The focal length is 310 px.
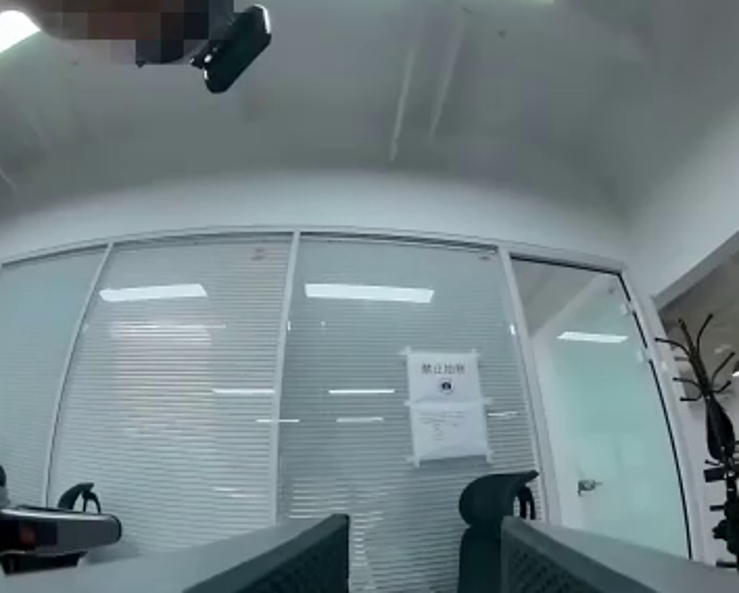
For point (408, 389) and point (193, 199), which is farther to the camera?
point (193, 199)

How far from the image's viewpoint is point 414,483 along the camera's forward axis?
101.3 centimetres

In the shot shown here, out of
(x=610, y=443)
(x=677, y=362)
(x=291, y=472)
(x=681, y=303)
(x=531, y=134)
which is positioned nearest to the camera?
(x=291, y=472)

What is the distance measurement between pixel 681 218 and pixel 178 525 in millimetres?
2967

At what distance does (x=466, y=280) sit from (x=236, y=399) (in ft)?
3.822

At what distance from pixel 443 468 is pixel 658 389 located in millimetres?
1390

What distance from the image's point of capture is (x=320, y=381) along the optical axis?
4.038ft

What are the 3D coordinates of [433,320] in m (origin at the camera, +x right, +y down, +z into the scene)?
(0.282, 0.102, 1.395)

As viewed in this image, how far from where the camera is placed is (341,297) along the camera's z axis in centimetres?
144.9

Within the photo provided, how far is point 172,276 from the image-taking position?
150.9 centimetres

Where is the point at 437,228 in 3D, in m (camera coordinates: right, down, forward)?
(0.358, -0.374, 1.710)

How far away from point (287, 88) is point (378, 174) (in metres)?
0.998

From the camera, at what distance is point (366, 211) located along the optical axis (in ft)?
5.743

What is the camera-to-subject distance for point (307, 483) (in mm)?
1013

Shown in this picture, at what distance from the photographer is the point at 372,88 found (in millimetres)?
2120

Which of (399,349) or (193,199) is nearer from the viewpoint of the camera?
(399,349)

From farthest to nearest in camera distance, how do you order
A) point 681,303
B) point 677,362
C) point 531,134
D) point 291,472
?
point 531,134 > point 681,303 > point 677,362 > point 291,472

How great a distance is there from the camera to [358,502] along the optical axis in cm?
97.7

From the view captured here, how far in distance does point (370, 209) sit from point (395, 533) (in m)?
1.554

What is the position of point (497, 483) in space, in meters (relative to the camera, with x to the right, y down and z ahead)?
(0.314, 0.459, 0.650)

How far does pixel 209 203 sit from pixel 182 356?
916mm

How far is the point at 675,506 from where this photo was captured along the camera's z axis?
3.030ft

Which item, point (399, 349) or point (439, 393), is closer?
point (439, 393)
